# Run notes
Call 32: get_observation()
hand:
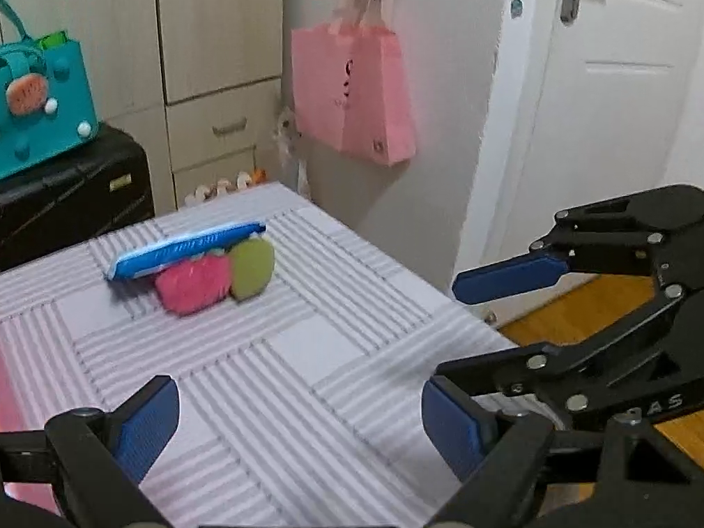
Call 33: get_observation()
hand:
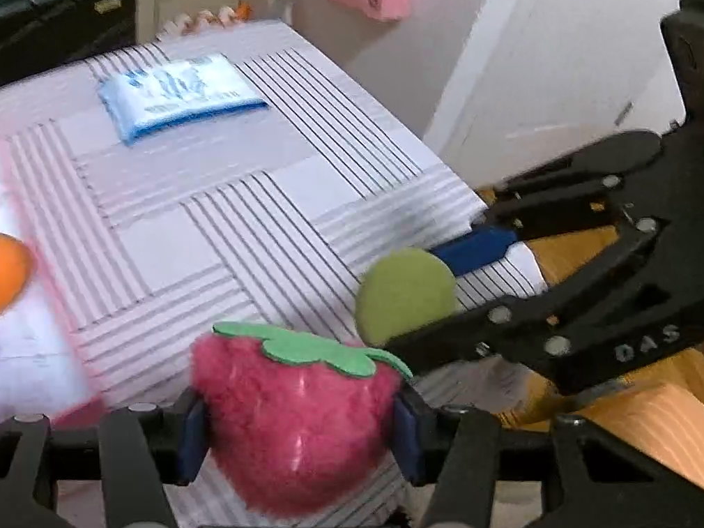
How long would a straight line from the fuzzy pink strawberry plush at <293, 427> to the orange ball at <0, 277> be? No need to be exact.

23 centimetres

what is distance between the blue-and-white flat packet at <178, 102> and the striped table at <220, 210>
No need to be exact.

11 centimetres

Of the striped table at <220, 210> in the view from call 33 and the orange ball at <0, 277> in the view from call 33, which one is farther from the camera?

the striped table

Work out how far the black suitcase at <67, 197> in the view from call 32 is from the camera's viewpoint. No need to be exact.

89 centimetres

